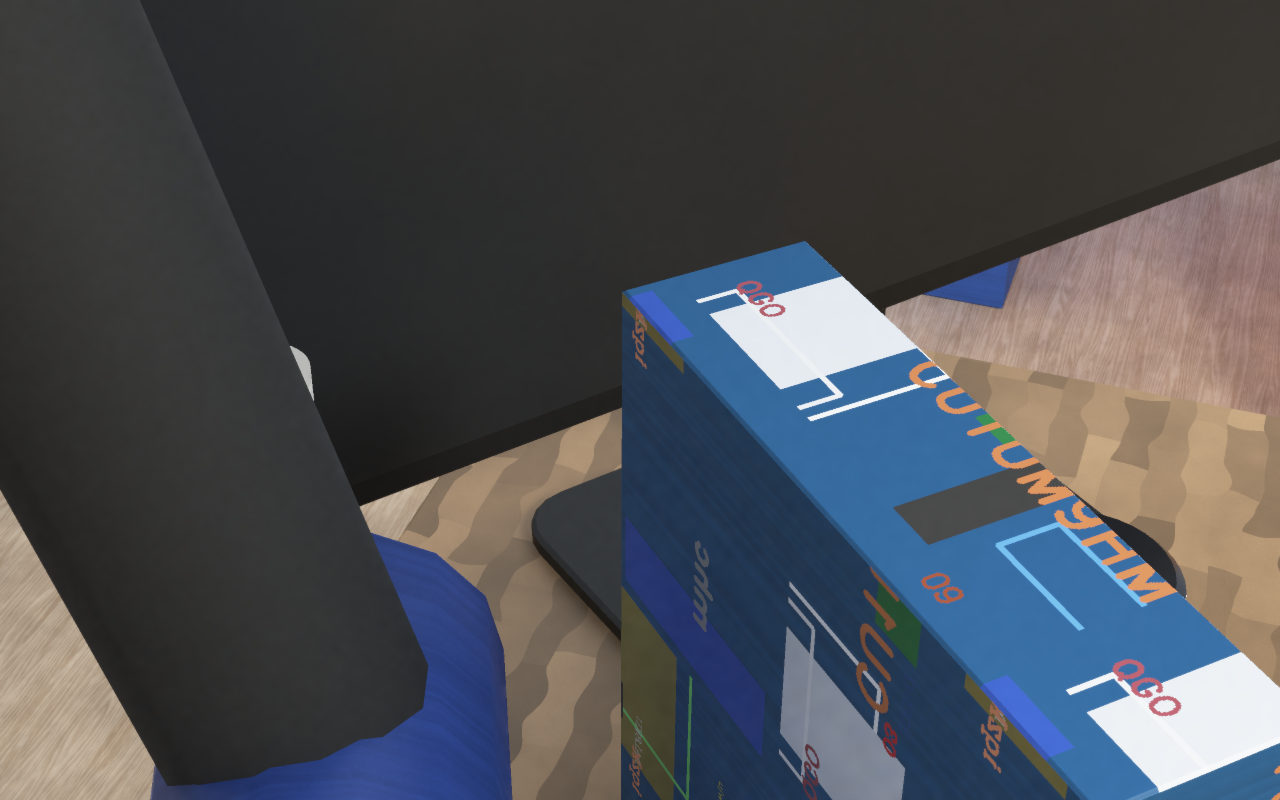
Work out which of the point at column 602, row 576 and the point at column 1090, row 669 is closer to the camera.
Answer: The point at column 1090, row 669.
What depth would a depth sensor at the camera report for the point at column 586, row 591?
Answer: Approx. 91.1 centimetres.
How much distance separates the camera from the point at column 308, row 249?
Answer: Approx. 70.7 centimetres.
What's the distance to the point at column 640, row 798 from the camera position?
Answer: Approx. 64.2 centimetres.
